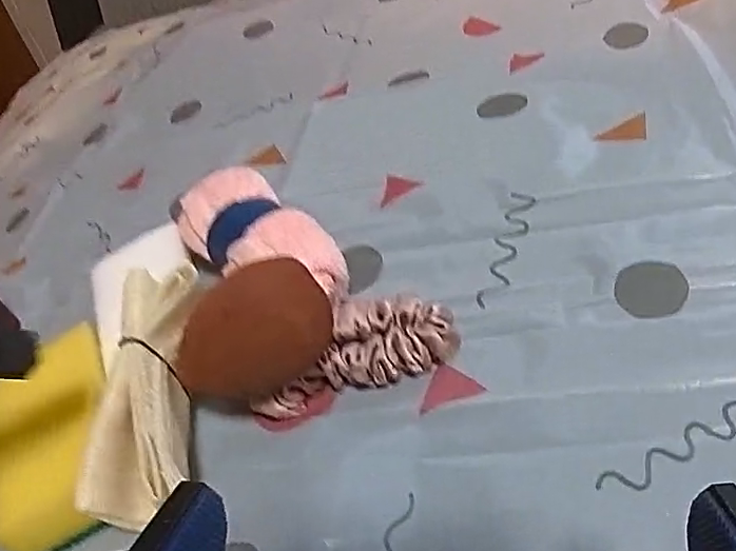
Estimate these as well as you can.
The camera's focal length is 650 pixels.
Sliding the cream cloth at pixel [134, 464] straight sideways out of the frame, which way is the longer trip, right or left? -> right
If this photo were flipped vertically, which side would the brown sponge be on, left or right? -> left
